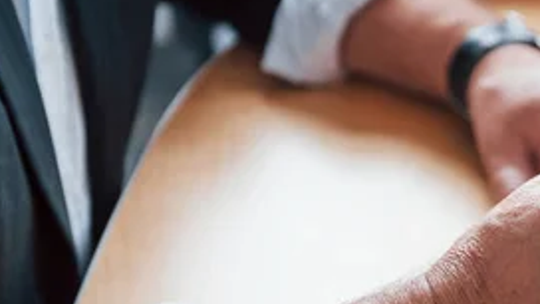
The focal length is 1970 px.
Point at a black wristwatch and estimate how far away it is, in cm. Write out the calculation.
Position in the image: (483, 48)
Endpoints: (447, 84), (525, 24)
Span in pixels = √((525 - 447)² + (84 - 24)²) = 98 px
True span ≈ 5.7 cm
Depth = focal length × true span / span in pixels = 1970 × 5.7 / 98 = 114.6 cm
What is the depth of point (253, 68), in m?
1.20
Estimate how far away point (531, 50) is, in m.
1.14
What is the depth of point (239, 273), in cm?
101.5
